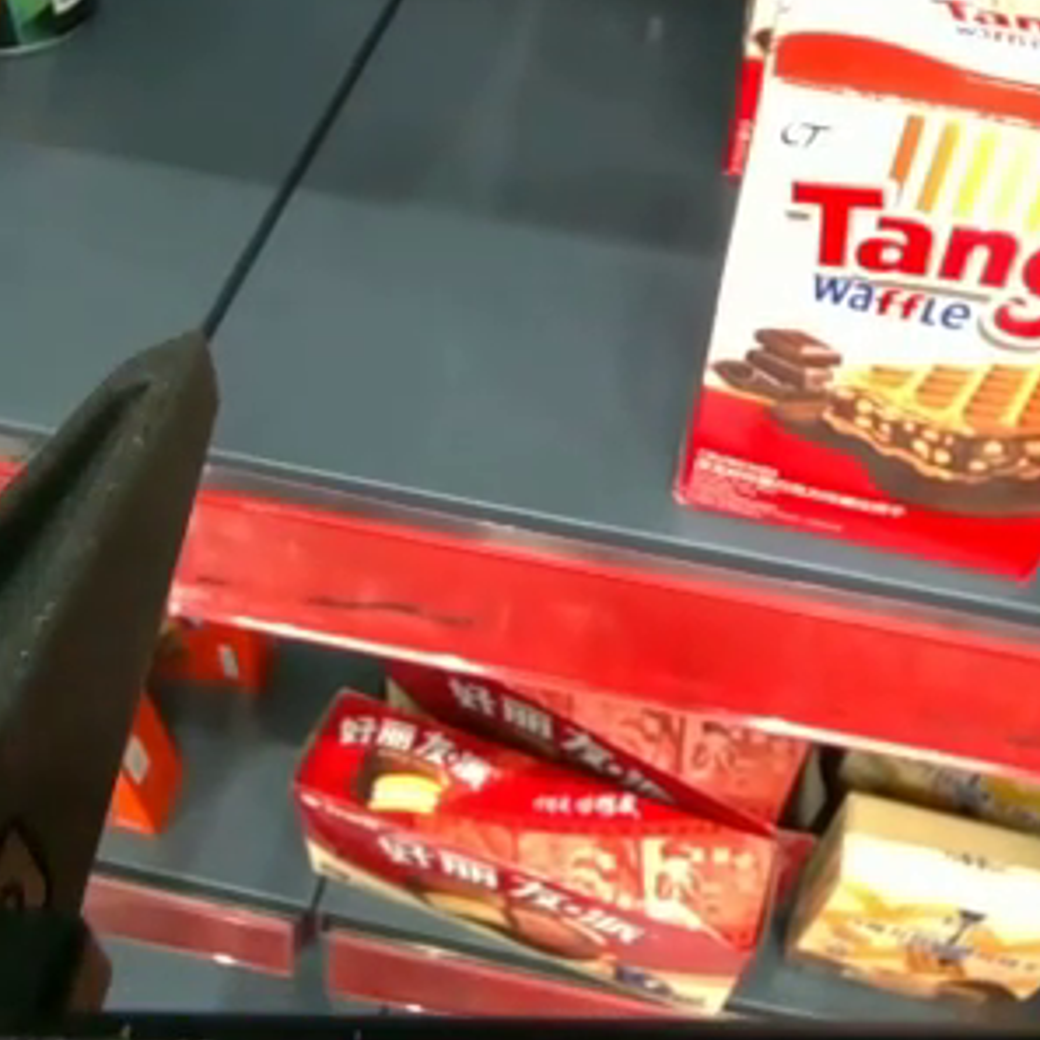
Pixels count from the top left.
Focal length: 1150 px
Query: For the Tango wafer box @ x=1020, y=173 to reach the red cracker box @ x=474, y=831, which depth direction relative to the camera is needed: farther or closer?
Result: farther
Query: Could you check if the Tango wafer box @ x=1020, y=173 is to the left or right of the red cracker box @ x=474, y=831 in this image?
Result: right
